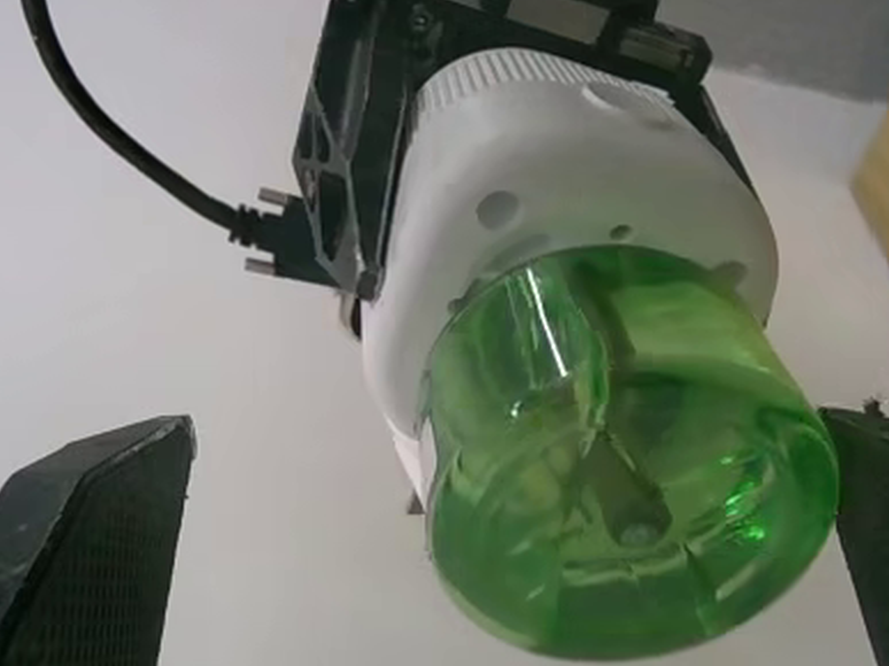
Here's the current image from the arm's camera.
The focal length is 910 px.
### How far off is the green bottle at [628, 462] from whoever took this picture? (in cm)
9.8cm

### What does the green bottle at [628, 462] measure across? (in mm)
42mm

